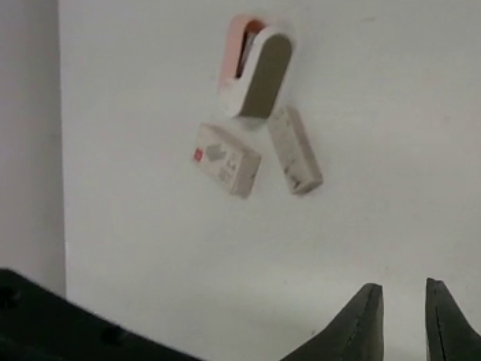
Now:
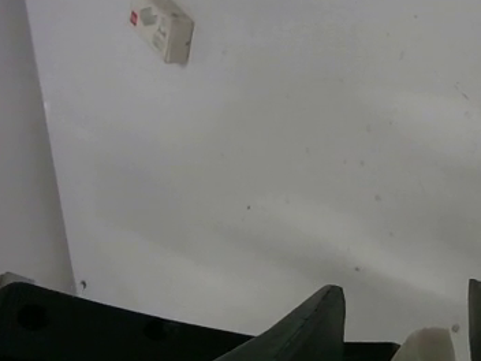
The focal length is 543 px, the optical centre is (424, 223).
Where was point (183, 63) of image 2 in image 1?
[246, 195]
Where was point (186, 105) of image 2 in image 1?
[244, 236]
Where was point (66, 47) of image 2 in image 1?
[104, 187]
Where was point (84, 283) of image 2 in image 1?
out of view
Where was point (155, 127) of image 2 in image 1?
[202, 260]
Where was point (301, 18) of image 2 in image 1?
[385, 147]
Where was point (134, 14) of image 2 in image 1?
[199, 151]
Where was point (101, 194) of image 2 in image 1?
hidden
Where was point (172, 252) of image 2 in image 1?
out of view
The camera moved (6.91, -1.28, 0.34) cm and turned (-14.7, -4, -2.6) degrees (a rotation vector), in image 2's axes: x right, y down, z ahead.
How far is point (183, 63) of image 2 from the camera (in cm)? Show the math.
Same point in image 1: (246, 195)
Lens distortion: small
Without the rotation = (246, 195) rotated by (14.7, 4, 2.6) degrees = (284, 45)
Disparity in x = 284 - 183 = 101 px
Pixels from centre = 284 - 424 = -140 px
Depth = (focal length · move right - pixels from centre · move ahead) / disparity = (543 · 6.91 - (-140) · 0.34) / 101 = (3752.13 - (-47.6)) / 101 = 3799.73 / 101 = 37.6 cm
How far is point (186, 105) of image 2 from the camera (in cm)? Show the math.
Same point in image 1: (244, 236)
Lens distortion: small
Without the rotation = (244, 236) rotated by (14.7, 4, 2.6) degrees = (284, 88)
Disparity in x = 284 - 186 = 98 px
Pixels from centre = 284 - 424 = -140 px
Depth = (focal length · move right - pixels from centre · move ahead) / disparity = (543 · 6.91 - (-140) · 0.34) / 98 = (3752.13 - (-47.6)) / 98 = 3799.73 / 98 = 38.8 cm
